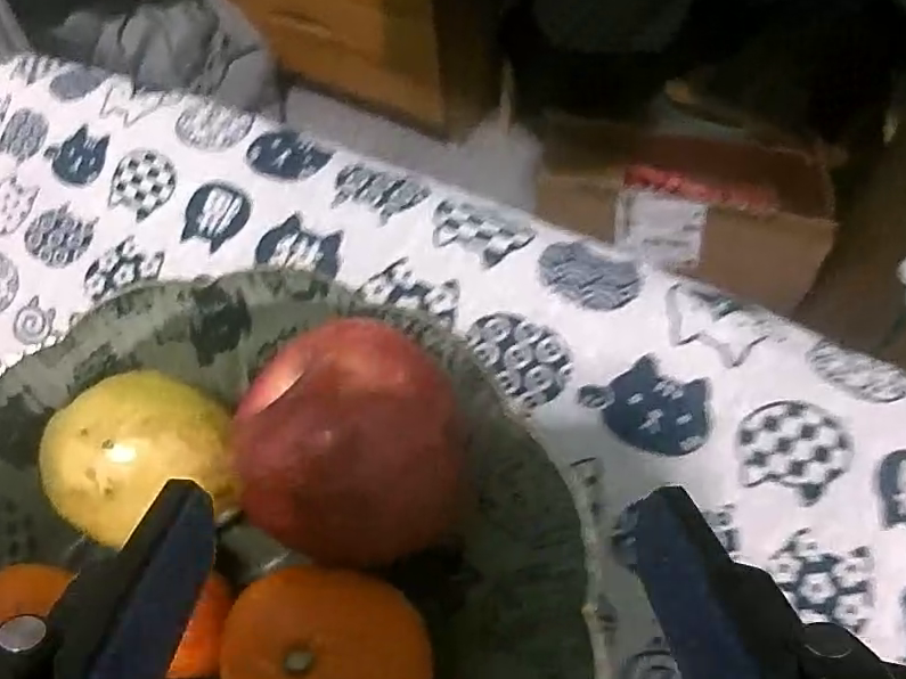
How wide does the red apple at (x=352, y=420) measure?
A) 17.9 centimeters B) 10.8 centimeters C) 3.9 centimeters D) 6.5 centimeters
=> D
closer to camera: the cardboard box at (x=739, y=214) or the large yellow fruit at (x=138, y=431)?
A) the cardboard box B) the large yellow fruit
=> B
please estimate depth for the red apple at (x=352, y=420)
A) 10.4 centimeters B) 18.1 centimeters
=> B
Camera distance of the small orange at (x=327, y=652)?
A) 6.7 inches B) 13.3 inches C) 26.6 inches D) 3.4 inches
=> A
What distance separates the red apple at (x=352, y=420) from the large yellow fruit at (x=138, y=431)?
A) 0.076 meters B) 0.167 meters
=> A
